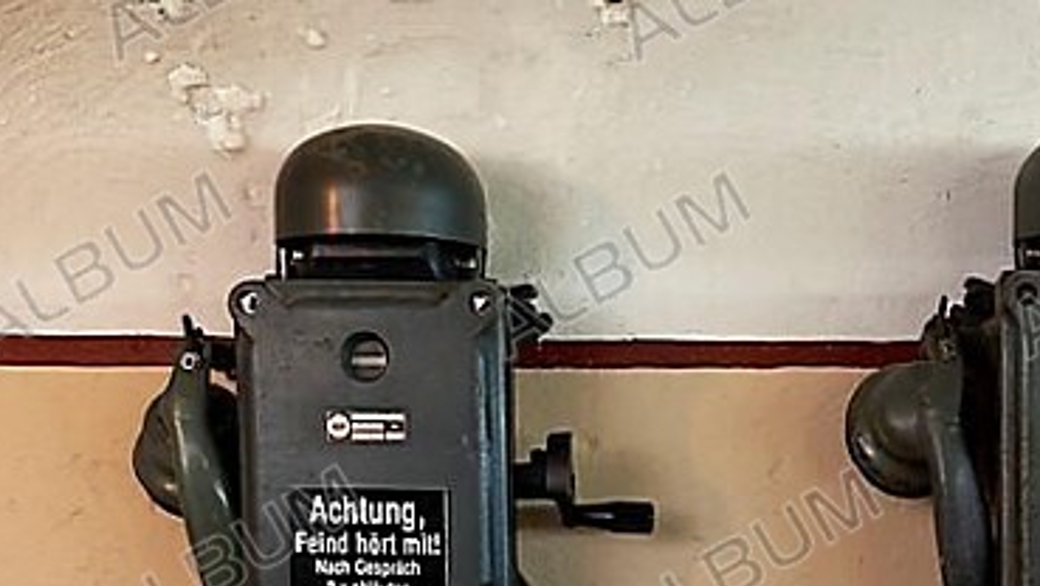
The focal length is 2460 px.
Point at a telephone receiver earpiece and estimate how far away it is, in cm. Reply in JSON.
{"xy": [207, 516], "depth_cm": 147.9}
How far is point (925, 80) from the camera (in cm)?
159.7
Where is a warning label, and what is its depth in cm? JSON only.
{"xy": [367, 545], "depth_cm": 146.3}
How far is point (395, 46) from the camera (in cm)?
158.0
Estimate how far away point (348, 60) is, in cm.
157.8
